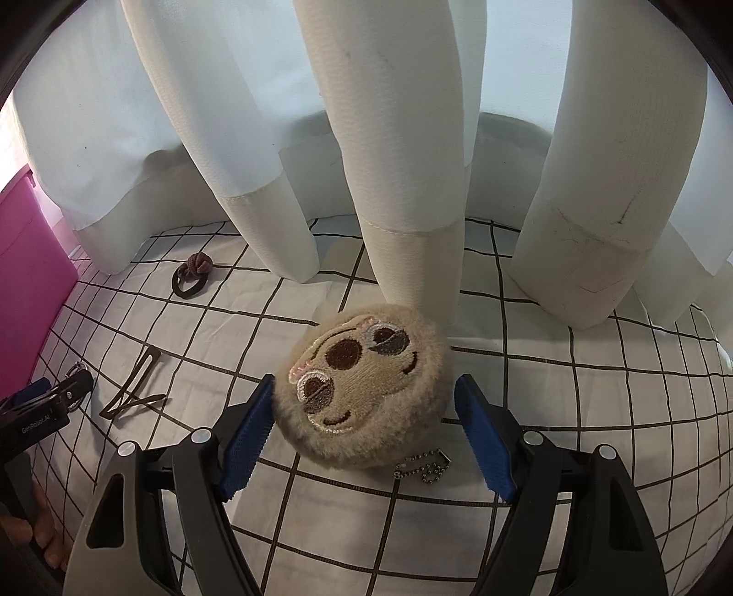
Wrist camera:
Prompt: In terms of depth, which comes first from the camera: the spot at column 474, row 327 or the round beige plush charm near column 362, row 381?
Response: The round beige plush charm near column 362, row 381.

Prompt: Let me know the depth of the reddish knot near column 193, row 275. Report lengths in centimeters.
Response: About 18.5cm.

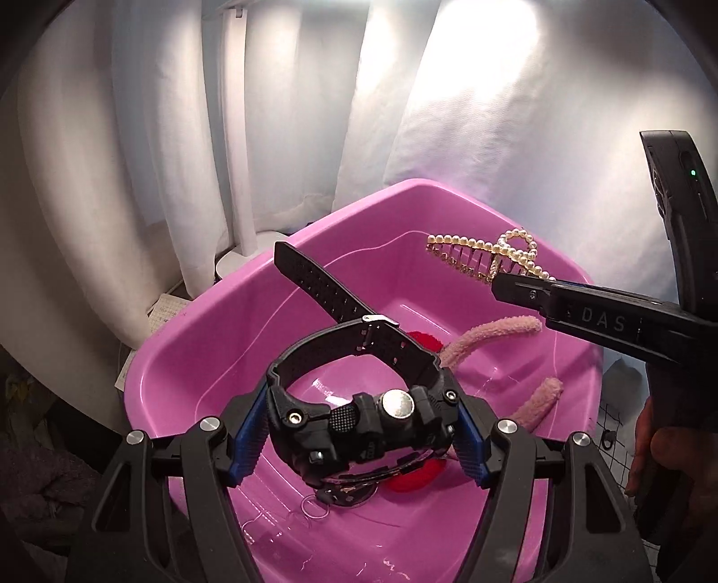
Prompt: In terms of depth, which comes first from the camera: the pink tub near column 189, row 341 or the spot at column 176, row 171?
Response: The pink tub near column 189, row 341.

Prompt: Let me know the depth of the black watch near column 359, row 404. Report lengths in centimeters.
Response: About 6.8cm.

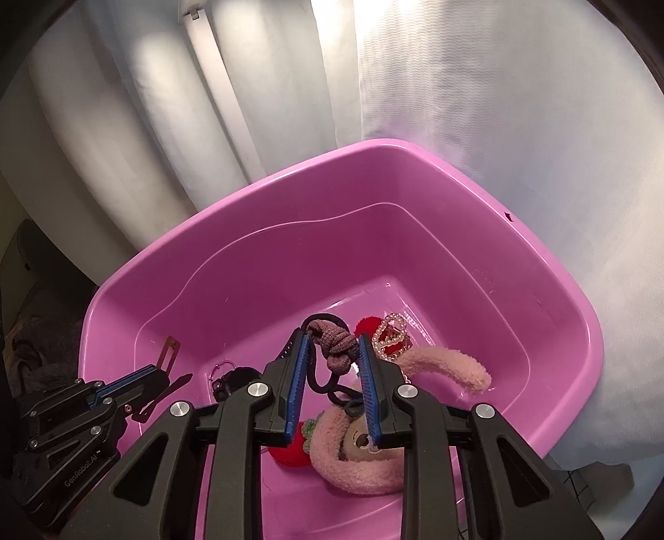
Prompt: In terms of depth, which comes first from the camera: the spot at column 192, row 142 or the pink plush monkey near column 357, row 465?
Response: The pink plush monkey near column 357, row 465.

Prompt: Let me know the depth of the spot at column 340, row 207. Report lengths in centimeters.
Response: About 23.8cm.

